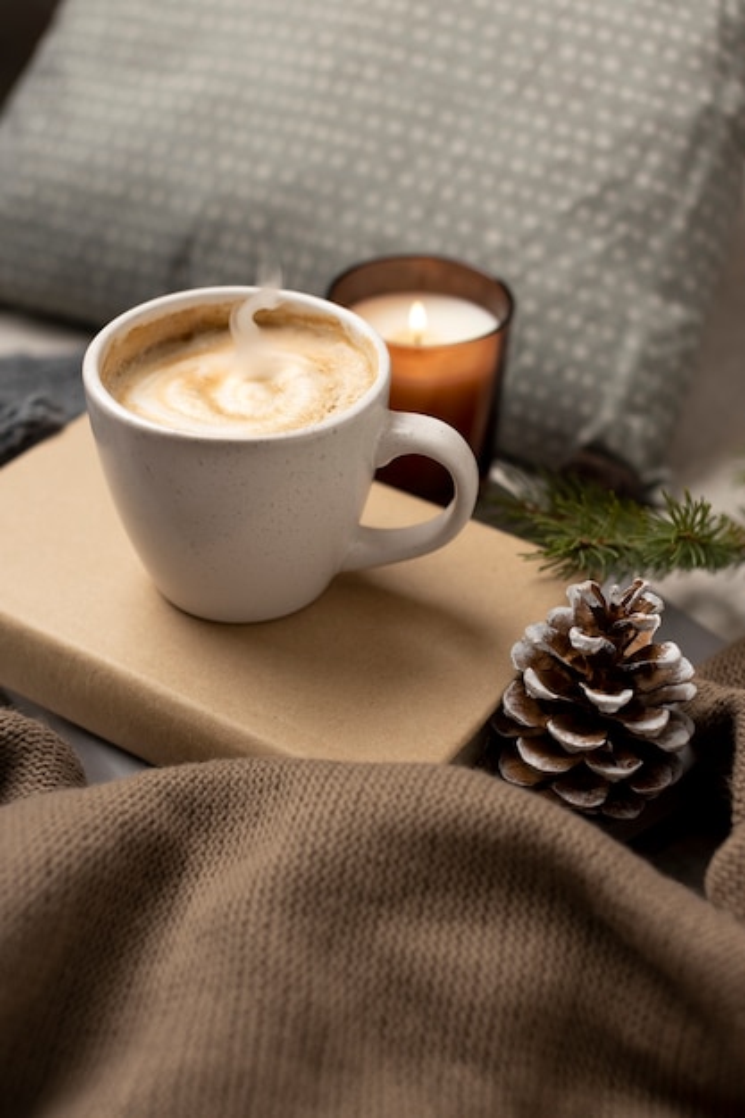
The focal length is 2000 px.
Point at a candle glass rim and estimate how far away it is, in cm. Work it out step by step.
Pixel: (429, 284)
Endpoints: (338, 274), (513, 299)
Span in pixels = sqrt((513 - 338)**2 + (299 - 274)**2) = 177 px
Physical span ~ 6.8 cm
Depth = focal length * physical span / span in pixels = 2000 * 6.8 / 177 = 76.8 cm
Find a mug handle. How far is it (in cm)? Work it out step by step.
Pixel: (438, 525)
Endpoints: (392, 561), (445, 424)
Span in pixels = sqrt((445 - 392)**2 + (561 - 424)**2) = 147 px
Physical span ~ 4.8 cm
Depth = focal length * physical span / span in pixels = 2000 * 4.8 / 147 = 65.3 cm
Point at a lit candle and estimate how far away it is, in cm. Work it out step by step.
Pixel: (435, 349)
Endpoints: (413, 258), (445, 499)
Span in pixels = sqrt((445 - 413)**2 + (499 - 258)**2) = 243 px
Physical span ~ 9.2 cm
Depth = focal length * physical span / span in pixels = 2000 * 9.2 / 243 = 75.7 cm
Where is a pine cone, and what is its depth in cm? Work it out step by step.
Pixel: (597, 704)
Endpoints: (581, 811), (615, 586)
Span in pixels = sqrt((615 - 581)**2 + (811 - 586)**2) = 228 px
Physical span ~ 7.0 cm
Depth = focal length * physical span / span in pixels = 2000 * 7.0 / 228 = 61.4 cm
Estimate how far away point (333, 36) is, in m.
0.828
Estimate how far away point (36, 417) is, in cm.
74.9
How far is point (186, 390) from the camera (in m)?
0.651
